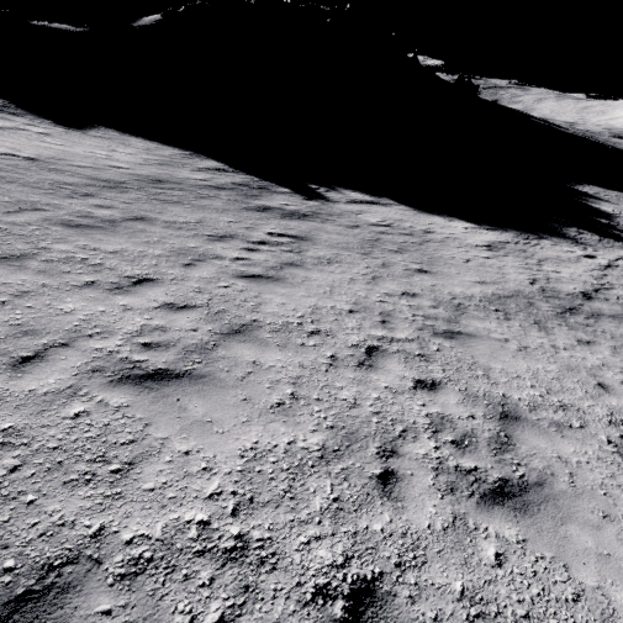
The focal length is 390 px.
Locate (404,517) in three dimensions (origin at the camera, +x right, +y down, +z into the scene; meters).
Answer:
(0.85, 1.92, 3.67)

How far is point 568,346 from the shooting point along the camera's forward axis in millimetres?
9276

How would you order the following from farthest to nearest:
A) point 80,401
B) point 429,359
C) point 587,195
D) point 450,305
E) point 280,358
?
1. point 587,195
2. point 450,305
3. point 429,359
4. point 280,358
5. point 80,401

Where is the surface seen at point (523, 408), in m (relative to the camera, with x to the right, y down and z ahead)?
(3.18, 1.48, 6.17)

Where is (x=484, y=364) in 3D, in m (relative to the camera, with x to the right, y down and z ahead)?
(3.06, 0.96, 7.30)

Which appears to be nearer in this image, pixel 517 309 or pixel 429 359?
pixel 429 359

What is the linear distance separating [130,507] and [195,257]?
631cm

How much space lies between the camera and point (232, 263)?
878cm

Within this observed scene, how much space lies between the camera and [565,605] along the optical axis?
331 centimetres

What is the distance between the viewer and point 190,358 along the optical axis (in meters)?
5.06

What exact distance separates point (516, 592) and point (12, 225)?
9.69 m

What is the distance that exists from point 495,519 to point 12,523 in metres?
4.21

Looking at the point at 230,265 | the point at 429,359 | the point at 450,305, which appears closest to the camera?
the point at 429,359

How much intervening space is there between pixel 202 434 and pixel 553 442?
4.68 m

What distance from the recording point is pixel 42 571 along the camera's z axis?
94.8 inches

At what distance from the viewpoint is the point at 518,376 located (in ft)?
23.6

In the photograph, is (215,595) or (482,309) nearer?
(215,595)

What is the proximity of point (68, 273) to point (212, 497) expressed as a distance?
497 centimetres

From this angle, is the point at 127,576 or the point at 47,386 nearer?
the point at 127,576

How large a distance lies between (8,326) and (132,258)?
321 cm

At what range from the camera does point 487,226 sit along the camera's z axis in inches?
760

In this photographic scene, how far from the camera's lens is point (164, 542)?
2.82 meters

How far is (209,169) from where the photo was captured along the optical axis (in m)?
19.1
